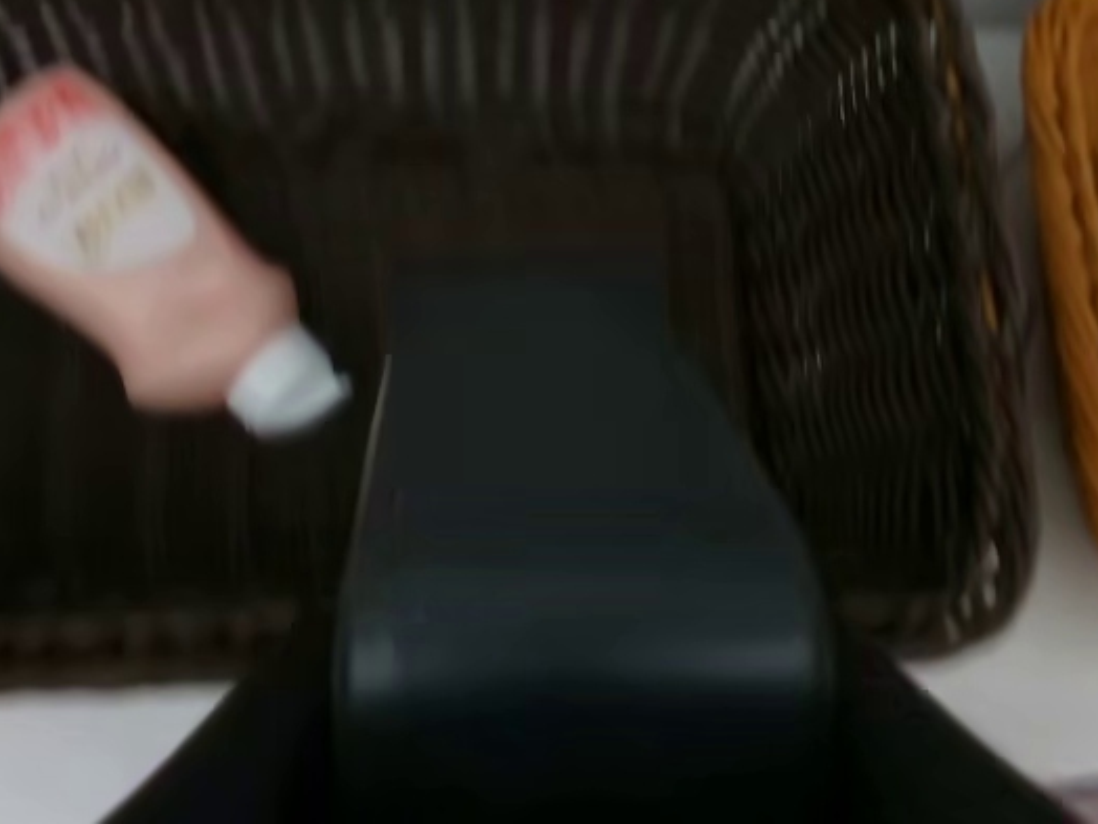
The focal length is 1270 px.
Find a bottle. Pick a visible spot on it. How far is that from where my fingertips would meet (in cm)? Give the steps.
Where the fingertips would meet: pixel (571, 640), depth ≈ 12.4 cm
Bottle: pixel (57, 185), depth ≈ 33.8 cm
Ahead = object depth - fingertip depth = 33.8 - 12.4 = 21.4 cm
Right of the fingertips ≈ -13.0 cm
Down from the fingertips ≈ -6.9 cm
Straight-line distance = √(ahead² + right² + down²) = √(21.4² + (-13.0)² + (-6.9)²) = 26.0 cm
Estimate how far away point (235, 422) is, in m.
0.359
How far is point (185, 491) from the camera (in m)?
0.353
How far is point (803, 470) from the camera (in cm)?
35.6
